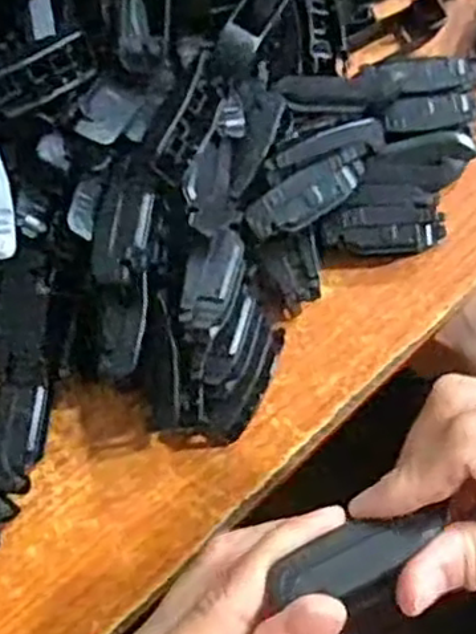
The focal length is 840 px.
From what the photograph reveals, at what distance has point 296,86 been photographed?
1.061ft

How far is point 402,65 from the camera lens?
334 mm

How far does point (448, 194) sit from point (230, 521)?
15.6 centimetres

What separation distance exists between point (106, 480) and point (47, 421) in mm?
31

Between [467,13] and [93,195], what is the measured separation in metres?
0.183

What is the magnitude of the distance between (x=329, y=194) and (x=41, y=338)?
0.386ft

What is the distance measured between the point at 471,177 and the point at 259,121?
9.3 centimetres

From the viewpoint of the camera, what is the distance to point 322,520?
9.57 inches

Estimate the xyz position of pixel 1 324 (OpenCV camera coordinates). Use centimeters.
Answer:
(-8.3, 0.2, 31.5)

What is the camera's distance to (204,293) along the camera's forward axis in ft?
0.959

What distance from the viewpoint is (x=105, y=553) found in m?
0.317

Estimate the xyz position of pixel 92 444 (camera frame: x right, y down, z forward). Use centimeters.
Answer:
(-5.3, 4.8, 32.8)

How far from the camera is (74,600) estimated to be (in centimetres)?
31.4

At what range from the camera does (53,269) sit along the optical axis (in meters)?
0.307

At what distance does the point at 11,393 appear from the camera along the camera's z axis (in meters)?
0.317

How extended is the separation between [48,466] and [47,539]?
26 mm

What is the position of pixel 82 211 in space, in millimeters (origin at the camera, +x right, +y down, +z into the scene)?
(-53, -37, 300)

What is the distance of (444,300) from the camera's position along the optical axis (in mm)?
328
